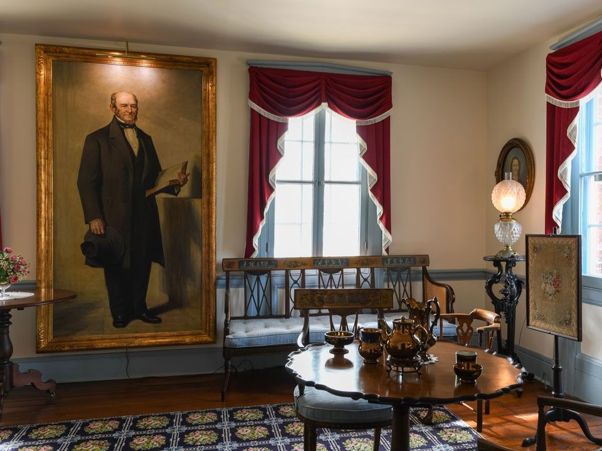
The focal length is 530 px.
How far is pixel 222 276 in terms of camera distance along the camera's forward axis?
17.7ft

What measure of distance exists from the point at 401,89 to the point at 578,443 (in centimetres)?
380

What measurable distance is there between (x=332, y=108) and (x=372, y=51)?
68 centimetres

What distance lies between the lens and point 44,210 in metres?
5.01

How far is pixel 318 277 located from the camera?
542 cm

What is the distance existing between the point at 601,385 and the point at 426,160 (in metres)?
2.83

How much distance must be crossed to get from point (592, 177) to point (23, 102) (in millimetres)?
5071

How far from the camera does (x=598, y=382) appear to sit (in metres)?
4.09

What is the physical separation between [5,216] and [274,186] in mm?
2454

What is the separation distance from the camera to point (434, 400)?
2.20 metres

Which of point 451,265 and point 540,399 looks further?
point 451,265

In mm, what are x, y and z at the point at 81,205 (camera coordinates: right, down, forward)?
(-2028, -189, 5106)

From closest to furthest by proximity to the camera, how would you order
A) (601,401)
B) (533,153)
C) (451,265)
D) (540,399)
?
(540,399), (601,401), (533,153), (451,265)

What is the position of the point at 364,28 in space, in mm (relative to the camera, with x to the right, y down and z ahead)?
(555, -1733, 4651)

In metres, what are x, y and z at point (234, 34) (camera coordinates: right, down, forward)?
(-0.60, -1.73, 4.89)

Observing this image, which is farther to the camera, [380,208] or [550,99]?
[380,208]

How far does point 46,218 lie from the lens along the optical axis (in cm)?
502

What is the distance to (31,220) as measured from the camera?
510 cm

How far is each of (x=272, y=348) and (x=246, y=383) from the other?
58 cm

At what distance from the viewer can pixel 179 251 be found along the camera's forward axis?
5.26 m

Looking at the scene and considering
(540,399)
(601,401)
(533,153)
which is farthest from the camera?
(533,153)

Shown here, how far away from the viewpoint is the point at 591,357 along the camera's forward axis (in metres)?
4.20

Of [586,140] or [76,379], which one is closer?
[586,140]
